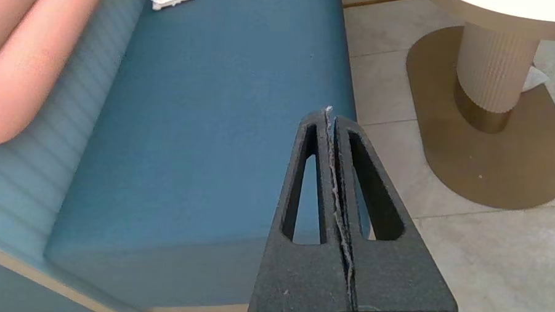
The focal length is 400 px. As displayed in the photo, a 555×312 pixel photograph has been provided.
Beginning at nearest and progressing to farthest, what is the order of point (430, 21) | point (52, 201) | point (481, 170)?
1. point (52, 201)
2. point (481, 170)
3. point (430, 21)

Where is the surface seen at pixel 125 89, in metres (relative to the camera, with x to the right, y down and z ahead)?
(-0.344, -0.152, 0.912)

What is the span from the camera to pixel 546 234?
0.887 meters

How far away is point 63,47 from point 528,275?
105.8cm

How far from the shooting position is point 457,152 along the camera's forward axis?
3.424ft

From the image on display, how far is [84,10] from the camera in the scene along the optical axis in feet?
2.690

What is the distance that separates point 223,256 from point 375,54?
2.956 feet

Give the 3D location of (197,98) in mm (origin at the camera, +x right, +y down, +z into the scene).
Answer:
(-165, -122, 834)

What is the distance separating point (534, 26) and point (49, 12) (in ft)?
2.543

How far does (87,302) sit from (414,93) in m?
1.005

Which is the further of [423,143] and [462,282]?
[423,143]

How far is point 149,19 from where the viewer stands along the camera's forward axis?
106.6 cm

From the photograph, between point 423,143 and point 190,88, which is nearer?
point 190,88

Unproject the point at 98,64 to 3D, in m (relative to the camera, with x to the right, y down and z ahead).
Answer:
(-0.409, -0.211, 0.922)

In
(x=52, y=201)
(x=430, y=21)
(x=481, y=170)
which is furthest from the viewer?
(x=430, y=21)

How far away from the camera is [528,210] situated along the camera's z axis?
3.039ft

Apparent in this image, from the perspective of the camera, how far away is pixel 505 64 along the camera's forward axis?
3.001 feet

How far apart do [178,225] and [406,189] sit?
0.605 meters

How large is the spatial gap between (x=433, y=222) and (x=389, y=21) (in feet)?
2.538

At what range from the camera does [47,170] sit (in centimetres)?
76.9

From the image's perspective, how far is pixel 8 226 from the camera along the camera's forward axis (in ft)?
2.285

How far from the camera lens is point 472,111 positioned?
3.566 ft
